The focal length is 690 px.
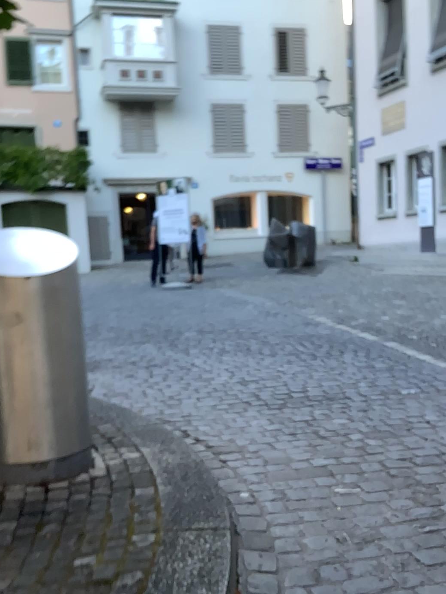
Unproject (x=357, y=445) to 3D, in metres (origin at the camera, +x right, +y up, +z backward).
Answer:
(0.77, -0.86, -3.95)

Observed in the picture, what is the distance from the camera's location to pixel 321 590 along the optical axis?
7.79 feet

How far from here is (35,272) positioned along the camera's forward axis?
10.2 ft

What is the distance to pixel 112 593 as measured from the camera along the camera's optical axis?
7.33 feet

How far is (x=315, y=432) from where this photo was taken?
420cm

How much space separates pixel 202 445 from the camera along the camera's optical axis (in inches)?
155

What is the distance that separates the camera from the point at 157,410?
15.4 feet

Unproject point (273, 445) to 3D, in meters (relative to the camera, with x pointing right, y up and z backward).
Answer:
(0.29, -0.86, -3.98)

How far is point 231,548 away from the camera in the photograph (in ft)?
8.42

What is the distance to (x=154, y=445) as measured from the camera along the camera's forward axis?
12.6ft

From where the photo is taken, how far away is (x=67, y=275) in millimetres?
3279

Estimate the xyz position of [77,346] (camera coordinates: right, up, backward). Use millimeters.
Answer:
(-688, -236, -3310)
